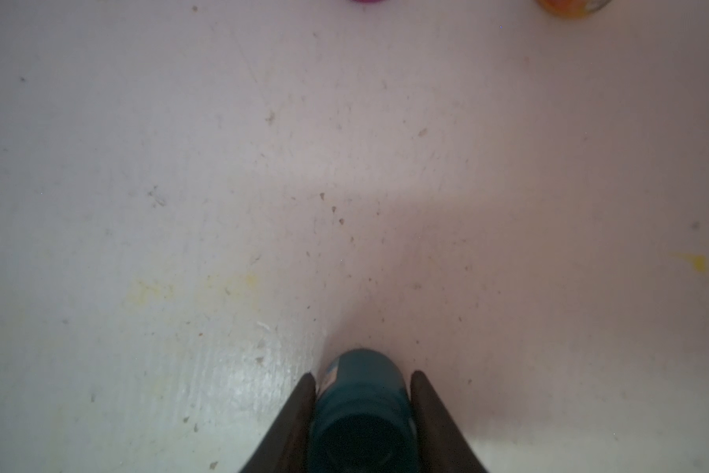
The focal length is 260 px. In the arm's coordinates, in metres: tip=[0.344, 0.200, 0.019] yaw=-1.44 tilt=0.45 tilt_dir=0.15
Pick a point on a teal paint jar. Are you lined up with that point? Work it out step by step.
Teal paint jar: at (360, 380)
Where the gripper would land: (367, 387)
Error right in the picture ≈ -0.002 m
Error up in the picture ≈ 0.010 m
Picture right, in the arm's axes = (cos(yaw), sin(yaw)) = (cos(-1.44), sin(-1.44)) = (0.130, -0.991)
Picture up, in the arm's axes = (-sin(yaw), cos(yaw)) = (0.991, 0.130)
Move = error right × picture right + error up × picture up = -0.002 × (0.130, -0.991) + 0.010 × (0.991, 0.130) = (0.010, 0.003) m
New position = tip + move = (0.344, 0.200) + (0.010, 0.003) = (0.354, 0.203) m
Length of the move = √(0.010² + 0.003²) = 0.010 m
Lined up (within 0.02 m)? 0.010 < 0.02, so yes
